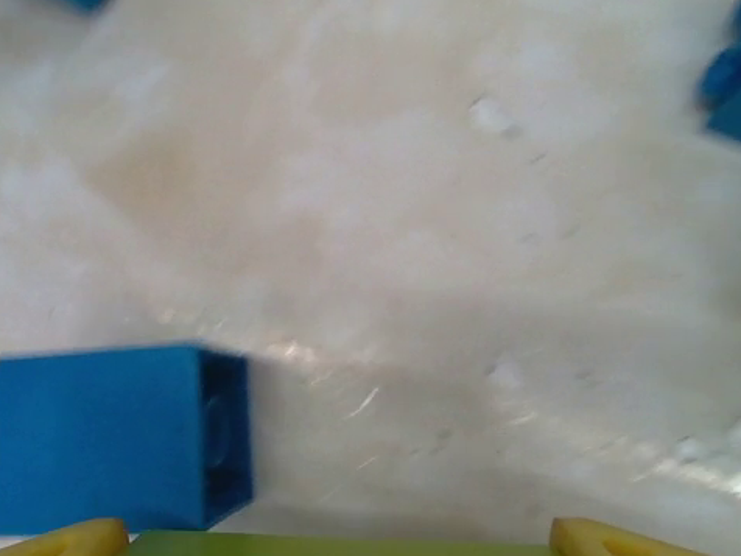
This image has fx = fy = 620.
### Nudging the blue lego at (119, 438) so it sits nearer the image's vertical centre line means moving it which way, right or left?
right

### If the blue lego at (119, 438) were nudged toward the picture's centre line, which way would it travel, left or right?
right

